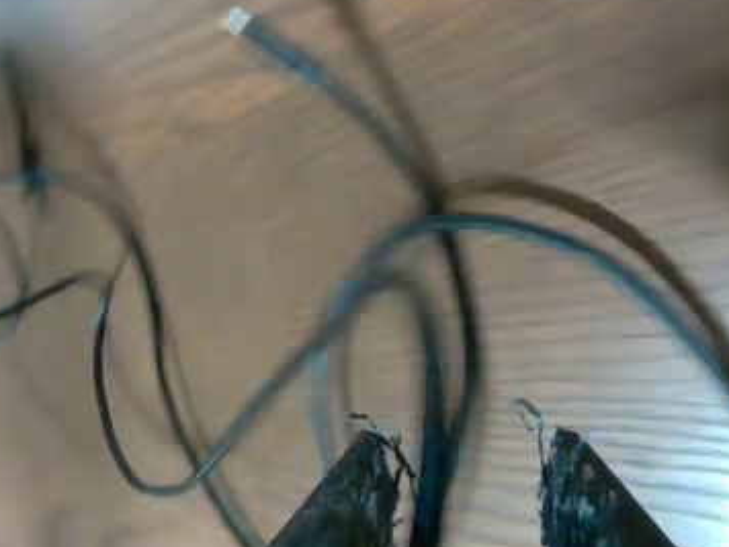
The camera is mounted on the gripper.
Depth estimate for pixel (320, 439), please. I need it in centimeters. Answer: 25.4
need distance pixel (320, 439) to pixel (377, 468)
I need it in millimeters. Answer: 167
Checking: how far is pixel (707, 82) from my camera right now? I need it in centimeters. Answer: 13.6
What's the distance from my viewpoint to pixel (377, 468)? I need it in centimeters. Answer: 9.2
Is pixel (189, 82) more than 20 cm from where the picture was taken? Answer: Yes
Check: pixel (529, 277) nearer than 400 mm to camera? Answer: Yes
